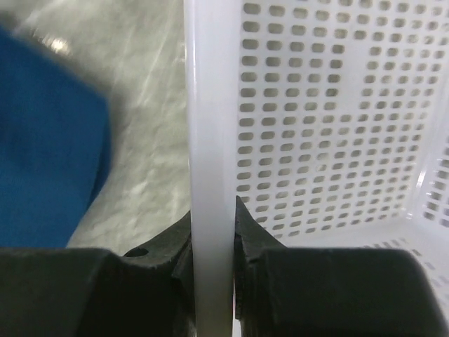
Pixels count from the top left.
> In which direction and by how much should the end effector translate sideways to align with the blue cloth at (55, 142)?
Left by 3.2 in.
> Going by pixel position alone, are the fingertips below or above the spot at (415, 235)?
Above.
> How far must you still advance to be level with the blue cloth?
Approx. 0.6 in.
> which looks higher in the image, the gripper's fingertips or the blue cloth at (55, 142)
The blue cloth at (55, 142).
